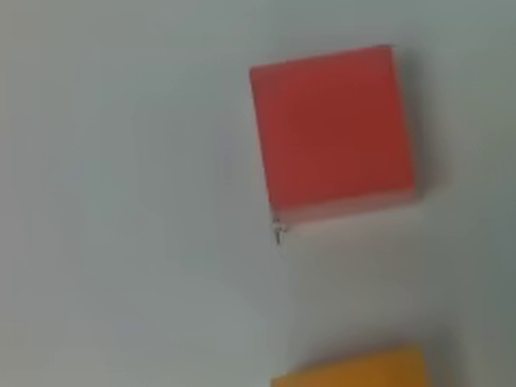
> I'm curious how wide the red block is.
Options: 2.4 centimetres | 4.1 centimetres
4.1 centimetres
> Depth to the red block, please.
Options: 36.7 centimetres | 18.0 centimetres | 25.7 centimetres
36.7 centimetres
